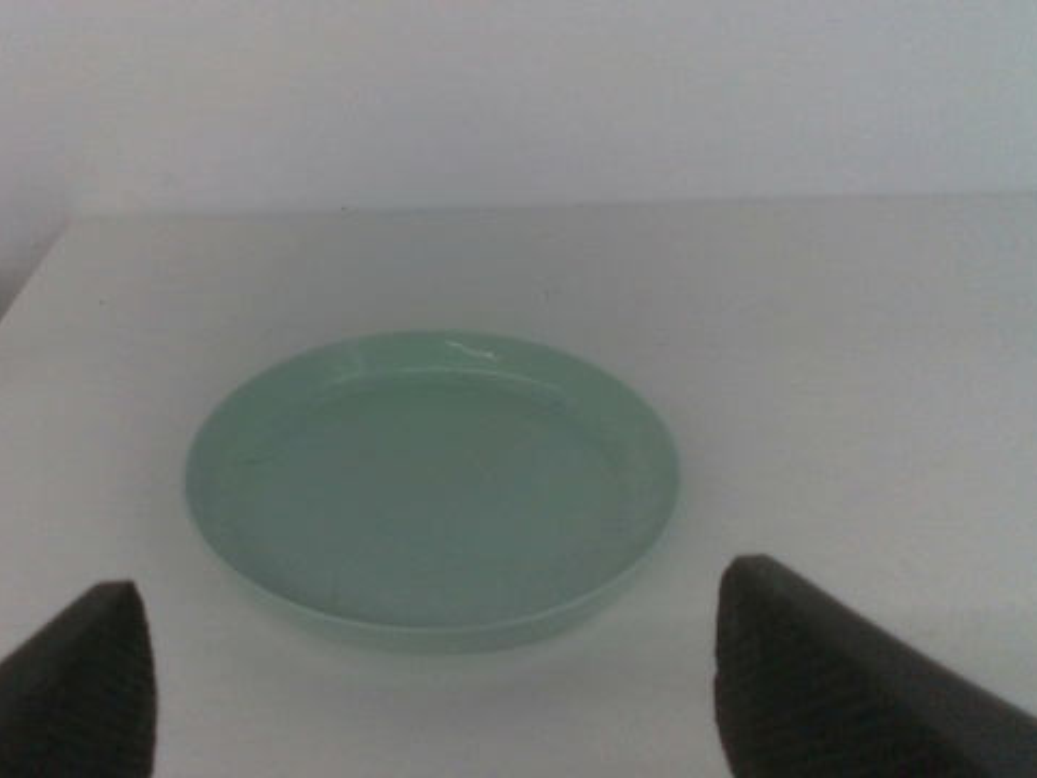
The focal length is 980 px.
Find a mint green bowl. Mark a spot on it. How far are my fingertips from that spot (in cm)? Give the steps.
Where the fingertips would meet: pixel (442, 644), depth ≈ 11.9 cm
Mint green bowl: pixel (433, 476), depth ≈ 38.9 cm
Ahead = object depth - fingertip depth = 38.9 - 11.9 = 27.0 cm
Right of the fingertips ≈ 0.6 cm
Down from the fingertips ≈ 0.4 cm
Straight-line distance = √(ahead² + right² + down²) = √(27.0² + 0.6² + 0.4²) = 27.0 cm
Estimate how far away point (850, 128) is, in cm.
60.6
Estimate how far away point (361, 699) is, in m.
0.295
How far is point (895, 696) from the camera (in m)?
0.083
